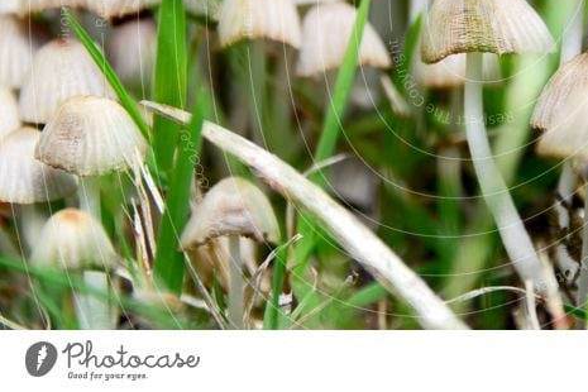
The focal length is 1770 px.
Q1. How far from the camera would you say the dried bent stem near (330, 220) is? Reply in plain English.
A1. The dried bent stem near (330, 220) has a depth from the camera of 7.6 in.

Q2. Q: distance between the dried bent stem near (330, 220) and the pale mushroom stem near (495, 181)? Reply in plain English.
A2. The distance separating the dried bent stem near (330, 220) and the pale mushroom stem near (495, 181) is roughly 0.7 in.

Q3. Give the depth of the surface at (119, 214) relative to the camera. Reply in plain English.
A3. Measured from the camera, the surface at (119, 214) is 7.8 in away.

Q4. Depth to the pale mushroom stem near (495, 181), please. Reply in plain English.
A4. The pale mushroom stem near (495, 181) appears at a camera distance of 7.8 in.

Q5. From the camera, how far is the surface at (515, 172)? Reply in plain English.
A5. The surface at (515, 172) has a depth from the camera of 8.0 in.

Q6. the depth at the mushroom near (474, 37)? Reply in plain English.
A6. The estimated depth of the mushroom near (474, 37) from the camera is 7.3 in.

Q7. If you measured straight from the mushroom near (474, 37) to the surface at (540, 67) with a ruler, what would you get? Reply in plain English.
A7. Going straight from the mushroom near (474, 37) to the surface at (540, 67) covers 0.8 in.

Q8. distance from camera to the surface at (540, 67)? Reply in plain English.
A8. The distance from the camera to the surface at (540, 67) is 8.0 in.

